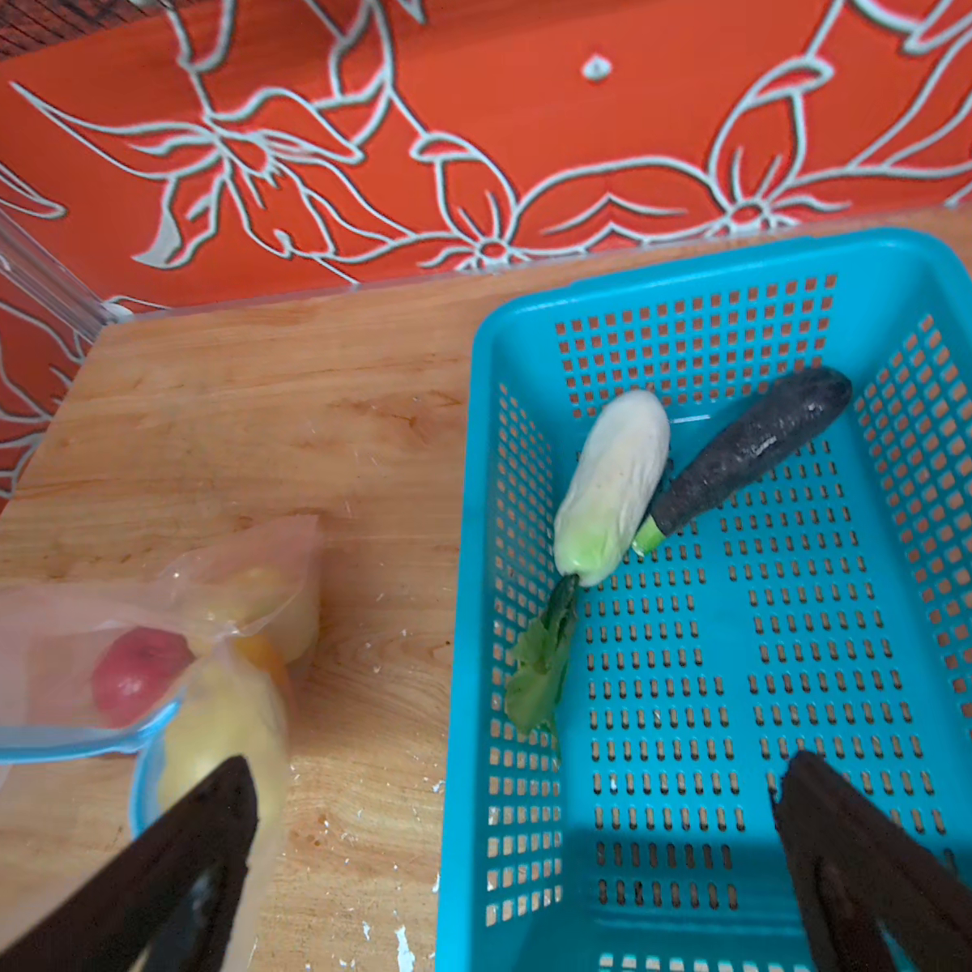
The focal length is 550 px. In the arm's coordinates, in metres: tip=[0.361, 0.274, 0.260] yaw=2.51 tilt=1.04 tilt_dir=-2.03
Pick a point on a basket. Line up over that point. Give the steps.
Basket: pixel (897, 616)
Going straight down, the gripper lands at: (642, 810)
Error right in the image ≈ 0.151 m
Error up in the image ≈ 0.086 m
Image right, in the arm's axes = (cos(yaw), sin(yaw)) = (cos(2.51), sin(2.51)) = (-0.807, 0.590)
Image up, in the arm's axes = (-sin(yaw), cos(yaw)) = (-0.590, -0.807)
Move = error right · image right + error up · image up = 0.151 · (-0.807, 0.590) + 0.086 · (-0.590, -0.807) = (-0.173, 0.020) m
Goal = tip + move = (0.361, 0.274) + (-0.173, 0.020) = (0.188, 0.294) m
Distance to move = √((-0.173)² + 0.020²) = 0.174 m
Lined up before moving (within 0.02 m)? 0.174 ≥ 0.02, so no
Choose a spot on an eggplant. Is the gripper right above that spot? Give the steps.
Eggplant: pixel (806, 399)
Going straight down, the gripper lands at: (642, 810)
Error right in the image ≈ 0.128 m
Error up in the image ≈ 0.201 m
Image right, in the arm's axes = (cos(yaw), sin(yaw)) = (cos(2.51), sin(2.51)) = (-0.807, 0.590)
Image up, in the arm's axes = (-sin(yaw), cos(yaw)) = (-0.590, -0.807)
Move = error right · image right + error up · image up = 0.128 · (-0.807, 0.590) + 0.201 · (-0.590, -0.807) = (-0.222, -0.087) m
Goal = tip + move = (0.361, 0.274) + (-0.222, -0.087) = (0.139, 0.187) m
Distance to move = √((-0.222)² + (-0.087)²) = 0.238 m
Lined up (within 0.02 m)? 0.238 ≥ 0.02, so no
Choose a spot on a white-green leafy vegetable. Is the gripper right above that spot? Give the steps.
White-green leafy vegetable: pixel (622, 460)
Going straight down, the gripper lands at: (642, 810)
Error right in the image ≈ 0.013 m, after correcting for the viewing angle (in raw pixels, the point is left of the landing spot)
Error up in the image ≈ 0.175 m
Image right, in the arm's axes = (cos(yaw), sin(yaw)) = (cos(2.51), sin(2.51)) = (-0.807, 0.590)
Image up, in the arm's axes = (-sin(yaw), cos(yaw)) = (-0.590, -0.807)
Move = error right · image right + error up · image up = 0.013 · (-0.807, 0.590) + 0.175 · (-0.590, -0.807) = (-0.114, -0.134) m
Goal = tip + move = (0.361, 0.274) + (-0.114, -0.134) = (0.247, 0.140) m
Distance to move = √((-0.114)² + (-0.134)²) = 0.176 m
Lined up (within 0.02 m)? 0.176 ≥ 0.02, so no
